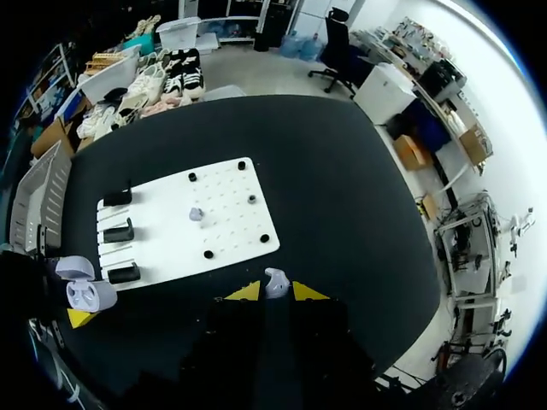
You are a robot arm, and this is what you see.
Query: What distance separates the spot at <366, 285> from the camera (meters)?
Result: approx. 0.274 m
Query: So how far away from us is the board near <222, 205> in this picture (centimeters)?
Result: approx. 25.5 cm
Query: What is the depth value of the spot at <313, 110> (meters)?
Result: approx. 0.385 m
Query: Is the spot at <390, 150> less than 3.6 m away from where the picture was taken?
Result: yes
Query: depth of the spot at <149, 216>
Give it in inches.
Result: approx. 8.8 in
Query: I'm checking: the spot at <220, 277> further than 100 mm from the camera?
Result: yes
